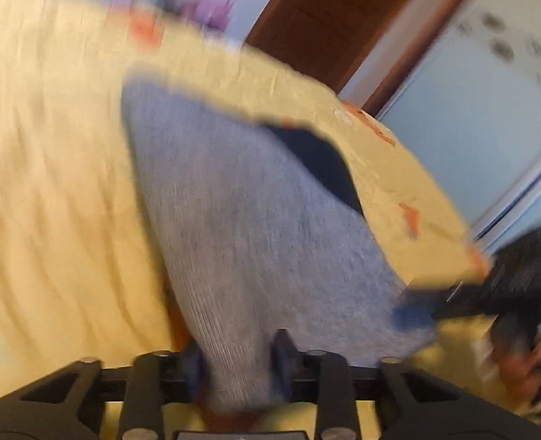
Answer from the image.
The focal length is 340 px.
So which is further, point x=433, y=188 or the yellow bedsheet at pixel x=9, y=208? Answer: Point x=433, y=188.
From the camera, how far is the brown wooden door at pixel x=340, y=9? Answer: Around 207.8 cm.
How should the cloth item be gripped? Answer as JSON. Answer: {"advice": "Pinch a fold of the soft fabric gently and lift it slowly so it doesn't slip or snag."}
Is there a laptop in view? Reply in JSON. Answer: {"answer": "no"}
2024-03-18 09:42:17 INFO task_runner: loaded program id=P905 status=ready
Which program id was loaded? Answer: The loaded program id was P905.
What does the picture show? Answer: A black gripper is at a grey cloth item with a dark patch, lying on a yellow sheet with orange markings.
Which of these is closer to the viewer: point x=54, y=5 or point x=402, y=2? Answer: Point x=54, y=5.
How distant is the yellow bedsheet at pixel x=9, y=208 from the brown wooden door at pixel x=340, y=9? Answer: Around 255.0 cm.
